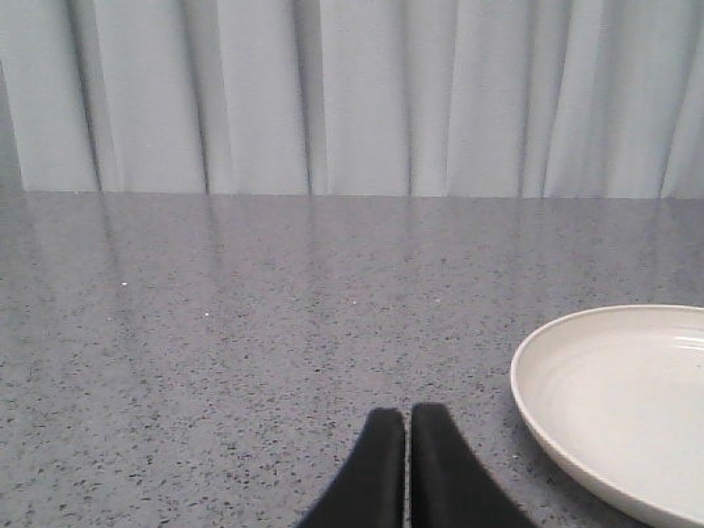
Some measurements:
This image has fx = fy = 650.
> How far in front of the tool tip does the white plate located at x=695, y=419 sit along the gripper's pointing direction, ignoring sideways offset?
Around 0.17 meters
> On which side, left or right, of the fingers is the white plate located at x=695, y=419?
Right
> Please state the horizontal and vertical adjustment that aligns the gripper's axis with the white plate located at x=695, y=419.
Right 0.15 meters; down 0.11 meters
